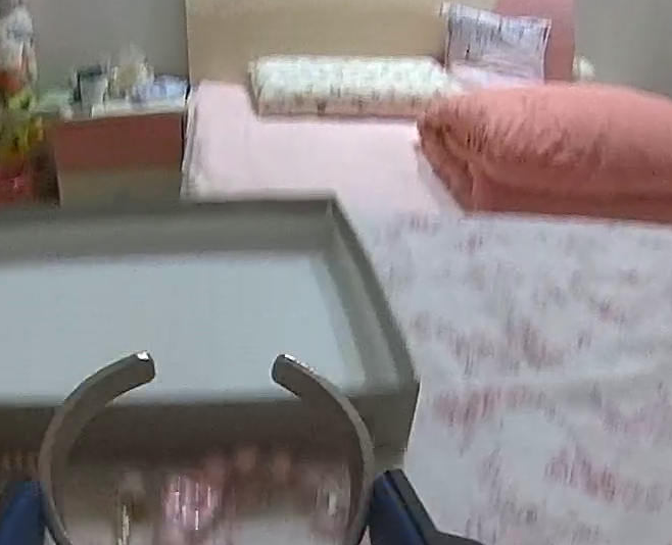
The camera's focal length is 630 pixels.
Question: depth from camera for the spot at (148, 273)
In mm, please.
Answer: 381 millimetres

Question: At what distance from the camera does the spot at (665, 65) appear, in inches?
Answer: 98.5 inches

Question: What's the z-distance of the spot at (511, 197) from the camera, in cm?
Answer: 125.2 centimetres

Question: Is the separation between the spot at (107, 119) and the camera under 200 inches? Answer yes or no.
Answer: yes

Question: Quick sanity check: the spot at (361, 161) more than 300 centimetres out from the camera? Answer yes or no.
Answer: no

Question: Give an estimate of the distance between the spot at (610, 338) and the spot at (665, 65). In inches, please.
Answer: 108.1 inches

